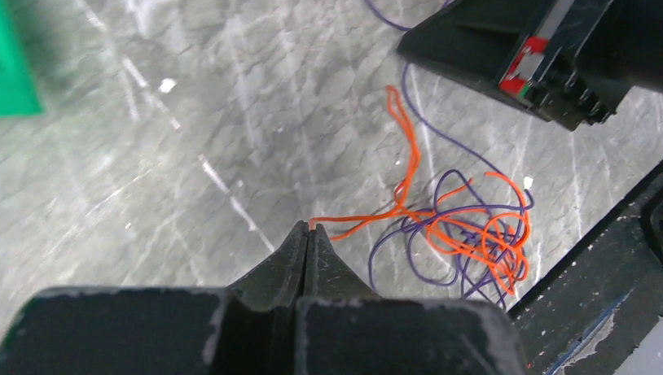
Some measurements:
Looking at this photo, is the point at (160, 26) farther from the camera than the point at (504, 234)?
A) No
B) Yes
A)
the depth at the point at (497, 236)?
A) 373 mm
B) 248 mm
B)
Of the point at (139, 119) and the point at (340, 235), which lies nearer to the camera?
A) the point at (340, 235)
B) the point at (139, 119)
B)
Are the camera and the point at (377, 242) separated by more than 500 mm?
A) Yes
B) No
B)
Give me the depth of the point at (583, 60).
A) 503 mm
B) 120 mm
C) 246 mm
B)
